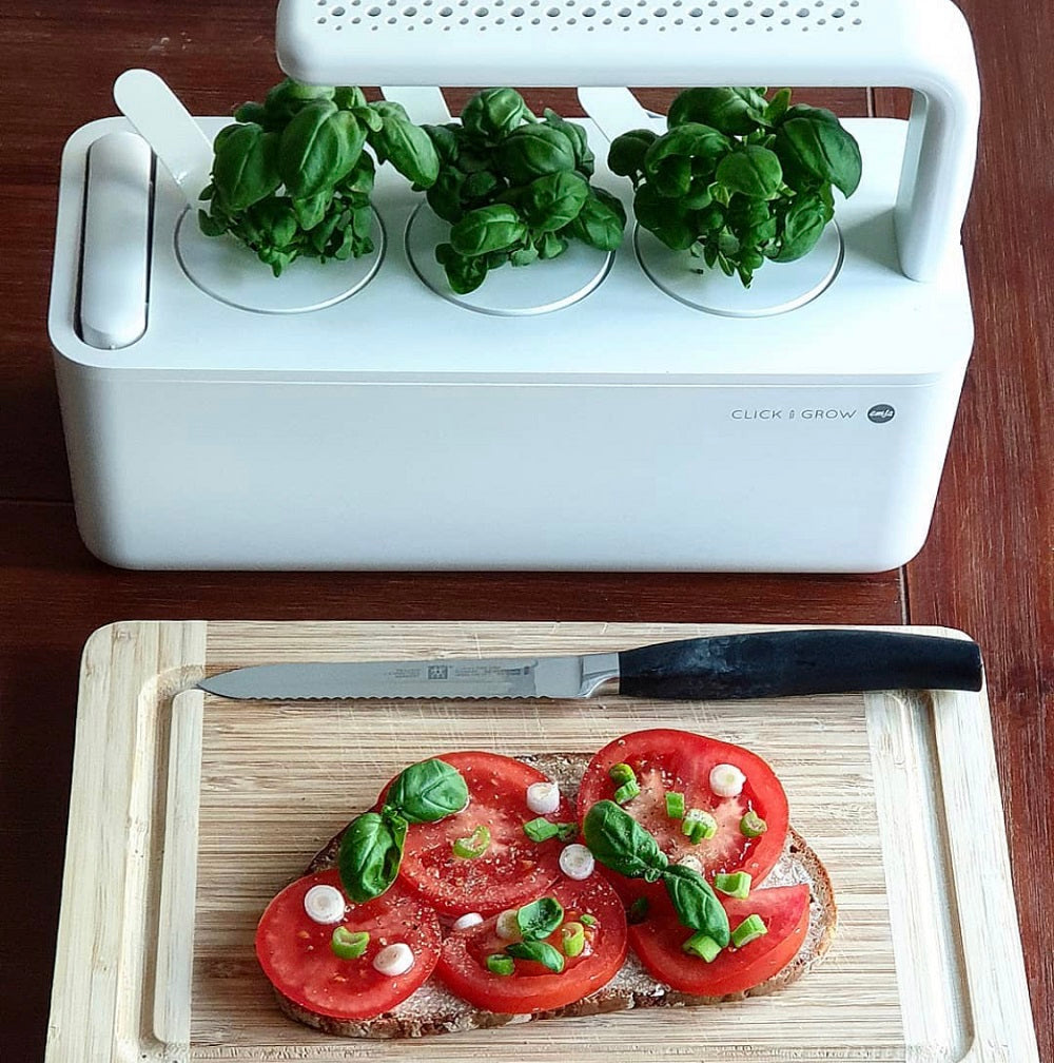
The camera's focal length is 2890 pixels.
<question>The black knife handle seen at (800, 663) width, in metres? Return JSON.</question>
<answer>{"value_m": 0.019}</answer>
<question>Tell me how wide the tomato slice seen at (693, 780) is. Answer in metres. Return JSON.</question>
<answer>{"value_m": 0.065}</answer>
<question>How far is the kitchen knife seen at (644, 671) from where the picture was taken, in metres? Return JSON.</question>
<answer>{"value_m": 0.924}</answer>
<question>What's the biggest dimension of the white plastic housing seen at (514, 411), in metres? Return JSON.</question>
<answer>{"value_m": 0.281}</answer>
